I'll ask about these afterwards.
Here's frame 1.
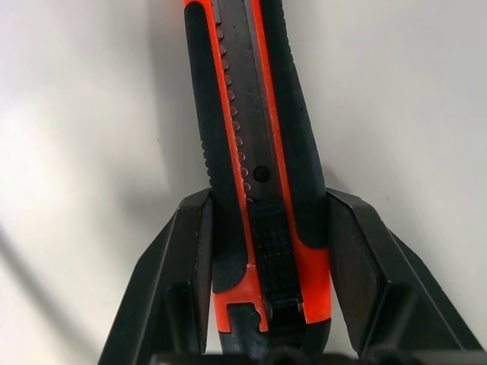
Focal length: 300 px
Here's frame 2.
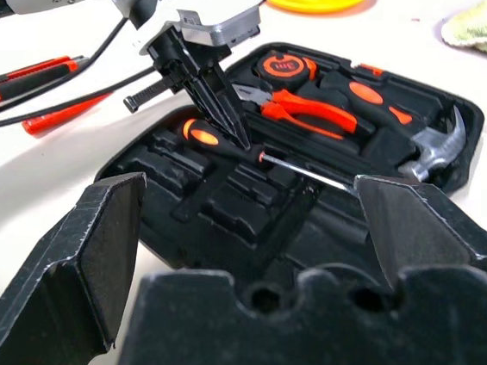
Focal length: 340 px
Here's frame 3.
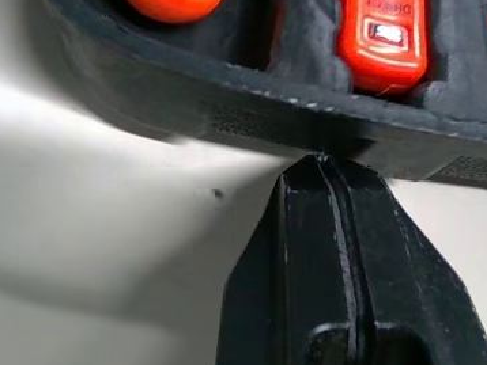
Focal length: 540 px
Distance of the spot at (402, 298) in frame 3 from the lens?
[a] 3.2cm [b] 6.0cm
b
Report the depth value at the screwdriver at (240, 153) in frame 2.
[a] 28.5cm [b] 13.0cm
a
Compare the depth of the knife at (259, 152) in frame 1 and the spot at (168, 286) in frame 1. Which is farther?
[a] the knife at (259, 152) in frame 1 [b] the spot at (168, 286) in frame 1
a
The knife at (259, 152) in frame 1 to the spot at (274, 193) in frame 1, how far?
1.3cm
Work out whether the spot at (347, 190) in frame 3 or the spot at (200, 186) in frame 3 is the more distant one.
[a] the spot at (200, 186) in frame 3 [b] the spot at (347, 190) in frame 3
a
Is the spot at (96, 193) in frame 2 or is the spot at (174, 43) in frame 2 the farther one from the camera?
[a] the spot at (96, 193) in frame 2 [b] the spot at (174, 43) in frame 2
b
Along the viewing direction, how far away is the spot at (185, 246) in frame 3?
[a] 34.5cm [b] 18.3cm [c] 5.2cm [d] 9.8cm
d
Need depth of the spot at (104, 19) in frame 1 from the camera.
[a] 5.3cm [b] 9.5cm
b
